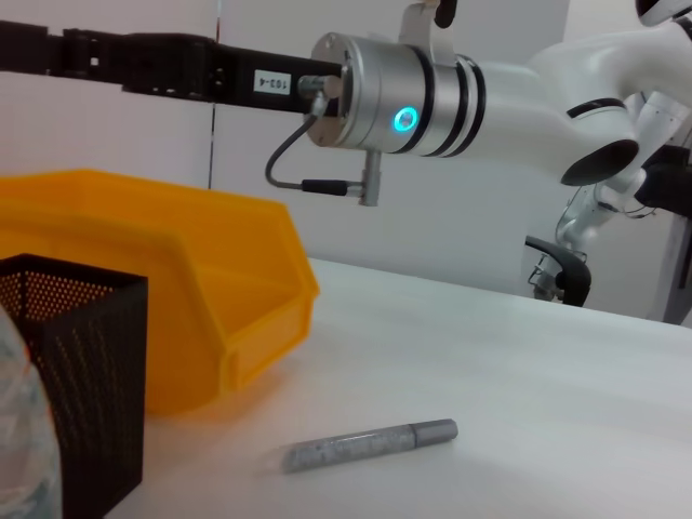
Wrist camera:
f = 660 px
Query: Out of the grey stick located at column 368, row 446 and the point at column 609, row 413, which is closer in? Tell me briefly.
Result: The grey stick located at column 368, row 446.
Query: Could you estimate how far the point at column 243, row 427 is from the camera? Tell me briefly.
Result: Looks like 40.4 cm.
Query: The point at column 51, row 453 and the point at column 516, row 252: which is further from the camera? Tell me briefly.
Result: the point at column 516, row 252
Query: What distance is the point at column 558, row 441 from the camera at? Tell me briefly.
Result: Somewhere near 43.0 cm.
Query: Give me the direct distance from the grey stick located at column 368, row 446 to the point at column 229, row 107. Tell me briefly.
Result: Looks like 56.2 cm.
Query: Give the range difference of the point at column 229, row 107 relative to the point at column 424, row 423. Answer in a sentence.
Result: It's 42.3 cm deeper.
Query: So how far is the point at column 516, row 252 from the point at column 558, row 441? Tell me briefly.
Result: About 38.3 cm apart.
